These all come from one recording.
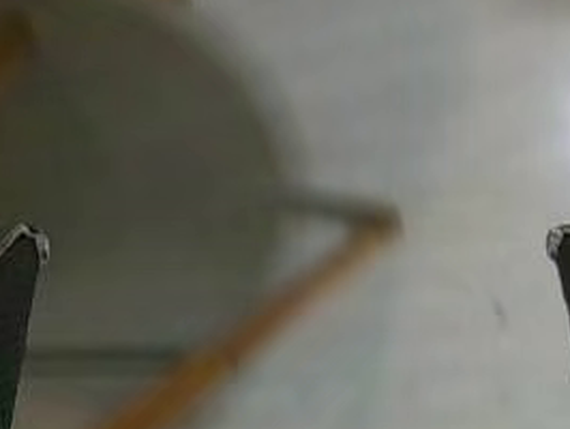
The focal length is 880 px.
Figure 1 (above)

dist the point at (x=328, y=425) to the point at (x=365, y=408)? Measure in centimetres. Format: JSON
{"value_cm": 4.4}

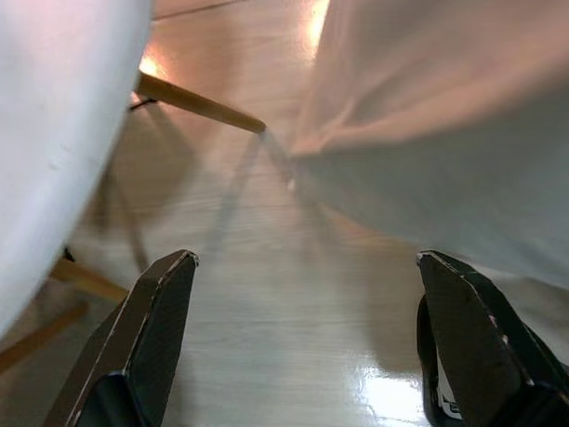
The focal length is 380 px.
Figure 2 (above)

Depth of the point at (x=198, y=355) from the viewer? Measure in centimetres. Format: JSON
{"value_cm": 65.9}

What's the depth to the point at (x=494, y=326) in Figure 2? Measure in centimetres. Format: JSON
{"value_cm": 7.4}

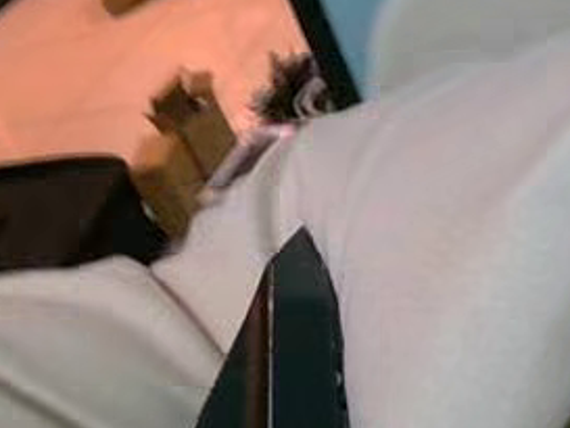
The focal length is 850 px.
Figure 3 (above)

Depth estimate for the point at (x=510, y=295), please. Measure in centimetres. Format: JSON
{"value_cm": 6.7}

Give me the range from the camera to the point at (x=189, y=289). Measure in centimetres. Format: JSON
{"value_cm": 12.5}

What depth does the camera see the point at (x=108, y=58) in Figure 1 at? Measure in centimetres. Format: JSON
{"value_cm": 81.0}

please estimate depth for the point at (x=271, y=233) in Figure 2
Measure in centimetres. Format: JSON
{"value_cm": 65.3}

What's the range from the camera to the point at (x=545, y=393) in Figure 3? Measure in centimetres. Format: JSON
{"value_cm": 6.5}

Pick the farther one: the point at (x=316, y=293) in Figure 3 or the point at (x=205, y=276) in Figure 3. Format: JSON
{"value": "point at (x=205, y=276) in Figure 3"}

